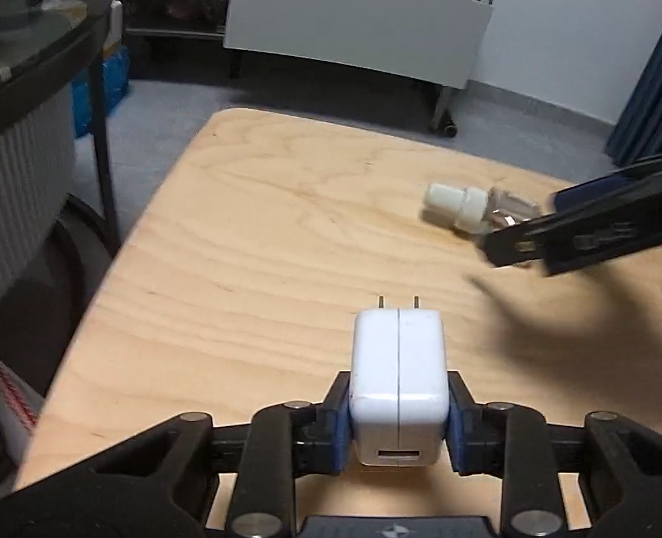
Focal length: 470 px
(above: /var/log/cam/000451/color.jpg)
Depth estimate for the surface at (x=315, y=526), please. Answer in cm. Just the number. 5.9
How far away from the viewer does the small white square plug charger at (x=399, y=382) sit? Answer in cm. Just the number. 12.2
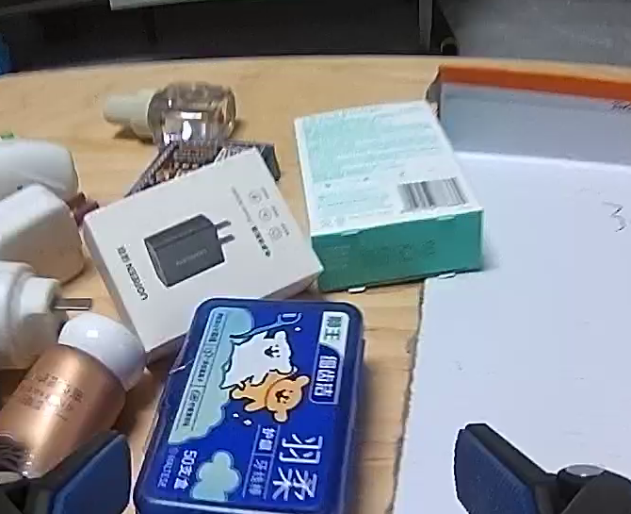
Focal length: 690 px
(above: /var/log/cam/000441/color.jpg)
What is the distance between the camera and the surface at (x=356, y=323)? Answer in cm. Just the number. 21.6
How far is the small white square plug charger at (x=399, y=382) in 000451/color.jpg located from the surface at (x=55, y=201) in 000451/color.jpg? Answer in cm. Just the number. 46.1
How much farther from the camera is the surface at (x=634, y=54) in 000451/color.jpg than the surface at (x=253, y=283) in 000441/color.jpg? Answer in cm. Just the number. 108.5
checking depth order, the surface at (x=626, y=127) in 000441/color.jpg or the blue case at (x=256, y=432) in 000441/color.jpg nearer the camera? blue case at (x=256, y=432) in 000441/color.jpg
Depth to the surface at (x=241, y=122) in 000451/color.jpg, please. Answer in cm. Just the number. 34.7
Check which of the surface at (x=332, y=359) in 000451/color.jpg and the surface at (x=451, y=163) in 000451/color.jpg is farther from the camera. surface at (x=451, y=163) in 000451/color.jpg
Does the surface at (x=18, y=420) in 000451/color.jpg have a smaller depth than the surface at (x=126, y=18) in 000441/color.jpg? Yep.
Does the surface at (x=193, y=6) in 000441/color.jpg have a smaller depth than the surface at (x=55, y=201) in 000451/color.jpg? Nope.
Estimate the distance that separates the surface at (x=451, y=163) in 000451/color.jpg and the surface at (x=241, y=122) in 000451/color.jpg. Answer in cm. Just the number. 16.7
